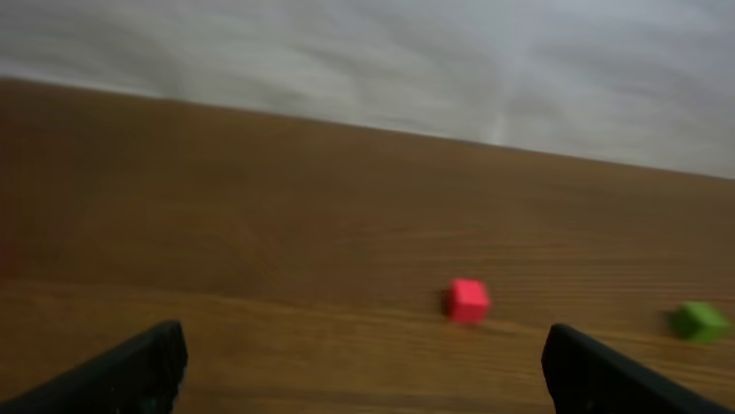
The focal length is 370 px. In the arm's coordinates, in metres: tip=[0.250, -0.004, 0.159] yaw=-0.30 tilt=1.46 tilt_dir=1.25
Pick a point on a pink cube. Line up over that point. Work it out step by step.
Pink cube: pixel (467, 300)
Spot straight below the gripper: below the picture
Offset right in the picture ≈ 0.103 m
Offset up in the picture ≈ 0.163 m
Picture right, in the arm's axes = (cos(yaw), sin(yaw)) = (cos(-0.30), sin(-0.30)) = (0.955, -0.296)
Picture up, in the arm's axes = (-sin(yaw), cos(yaw)) = (0.296, 0.955)
Move = offset right * picture right + offset up * picture up = 0.103 * (0.955, -0.296) + 0.163 * (0.296, 0.955) = (0.147, 0.125) m
Target = tip + move = (0.250, -0.004) + (0.147, 0.125) = (0.397, 0.121) m
Length of the move = sqrt(0.147^2 + 0.125^2) = 0.193 m
Lined up already (within 0.02 m)? 0.193 >= 0.02, so no
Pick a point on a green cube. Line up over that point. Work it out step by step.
Green cube: pixel (699, 320)
Spot straight below the gripper: below the picture
Offset right in the picture ≈ 0.329 m
Offset up in the picture ≈ 0.186 m
Picture right, in the arm's axes = (cos(yaw), sin(yaw)) = (cos(-0.30), sin(-0.30)) = (0.955, -0.296)
Picture up, in the arm's axes = (-sin(yaw), cos(yaw)) = (0.296, 0.955)
Move = offset right * picture right + offset up * picture up = 0.329 * (0.955, -0.296) + 0.186 * (0.296, 0.955) = (0.369, 0.080) m
Target = tip + move = (0.250, -0.004) + (0.369, 0.080) = (0.619, 0.076) m
Length of the move = sqrt(0.369^2 + 0.080^2) = 0.378 m
Lined up already (within 0.02 m)? 0.378 >= 0.02, so no
